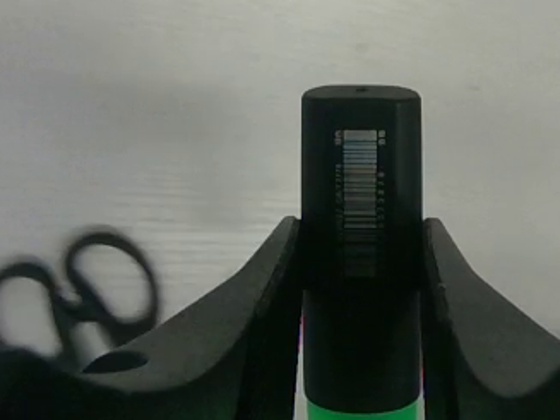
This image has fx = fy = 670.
Q: How far off is the point at (413, 309) from whoever took this picture?
A: 0.147 m.
Q: Give me the depth of the point at (218, 343).
A: 0.087 m.
Q: Estimate the real-world distance between the point at (413, 309) and the point at (218, 343).
A: 0.070 m.
Q: dist the point at (165, 234) to the point at (96, 258)?
A: 0.025 m.
Q: Which lies at a shorter distance from the camera: the point at (165, 234) or the point at (262, 364)?
A: The point at (262, 364).
Q: Could you work out the distance between the point at (262, 364) and the point at (125, 270)?
A: 0.179 m.
Q: Could you check if the point at (463, 162) is closer to the camera than 0.5 m? Return a boolean.
A: True
Q: What distance is the point at (125, 270) from the camera at?
A: 0.261 m.
